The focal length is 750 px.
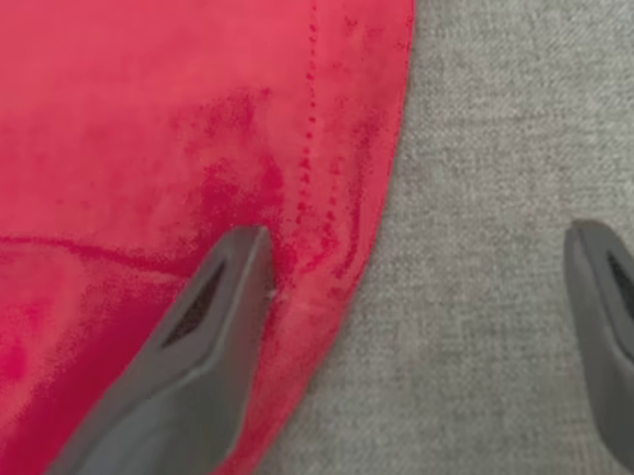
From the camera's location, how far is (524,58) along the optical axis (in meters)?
0.122

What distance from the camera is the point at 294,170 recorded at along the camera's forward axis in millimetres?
118

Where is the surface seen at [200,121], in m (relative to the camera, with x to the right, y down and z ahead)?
(-0.017, -0.018, 0.117)

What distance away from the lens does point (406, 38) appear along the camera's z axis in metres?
0.123

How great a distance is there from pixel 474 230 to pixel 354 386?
0.099 ft

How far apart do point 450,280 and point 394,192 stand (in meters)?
0.017

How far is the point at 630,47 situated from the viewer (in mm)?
118

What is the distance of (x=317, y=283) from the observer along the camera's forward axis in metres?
0.113

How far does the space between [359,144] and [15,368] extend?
59 mm

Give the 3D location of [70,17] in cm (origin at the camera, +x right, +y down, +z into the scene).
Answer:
(-4.1, -3.7, 13.2)

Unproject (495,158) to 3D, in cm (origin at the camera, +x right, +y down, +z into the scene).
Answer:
(2.9, -1.3, 11.7)

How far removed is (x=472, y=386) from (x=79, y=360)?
5.5 centimetres

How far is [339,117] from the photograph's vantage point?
120mm

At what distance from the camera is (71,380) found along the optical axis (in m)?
0.110

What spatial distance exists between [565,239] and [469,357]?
0.074 feet

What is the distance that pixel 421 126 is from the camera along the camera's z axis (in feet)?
0.400

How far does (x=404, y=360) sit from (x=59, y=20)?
0.081 metres

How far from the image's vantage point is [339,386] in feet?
0.367
